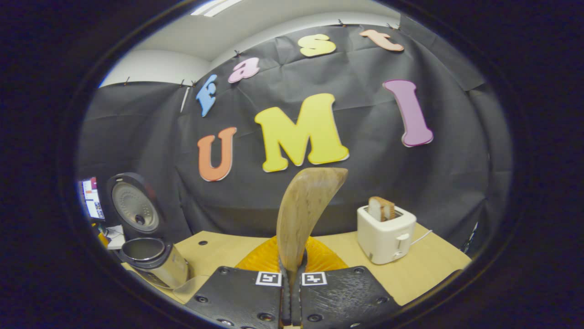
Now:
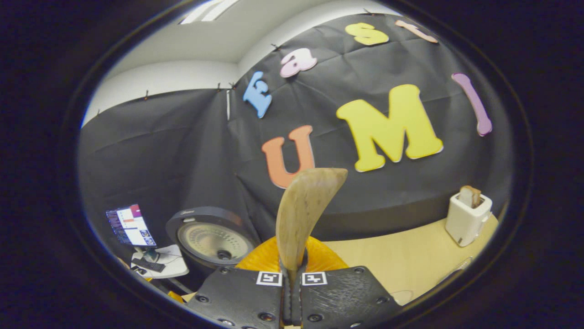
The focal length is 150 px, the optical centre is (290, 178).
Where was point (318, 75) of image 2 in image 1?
[253, 83]
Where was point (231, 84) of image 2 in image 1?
[192, 82]
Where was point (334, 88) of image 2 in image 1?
[260, 96]
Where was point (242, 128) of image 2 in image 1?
[188, 124]
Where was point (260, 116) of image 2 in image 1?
[203, 115]
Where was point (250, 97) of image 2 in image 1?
[200, 97]
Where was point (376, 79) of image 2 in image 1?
[298, 89]
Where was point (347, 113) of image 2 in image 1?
[262, 118]
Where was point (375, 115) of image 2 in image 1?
[285, 122]
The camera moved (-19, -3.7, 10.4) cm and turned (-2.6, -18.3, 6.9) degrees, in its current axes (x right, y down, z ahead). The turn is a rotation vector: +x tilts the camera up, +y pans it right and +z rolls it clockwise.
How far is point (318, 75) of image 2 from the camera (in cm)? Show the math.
Same point in image 1: (253, 83)
Lens distortion: too large to triangulate
Depth by eye ≈ 55.9 cm
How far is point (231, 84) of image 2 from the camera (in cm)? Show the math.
Same point in image 1: (192, 82)
Lens distortion: too large to triangulate
Depth by eye ≈ 103.4 cm
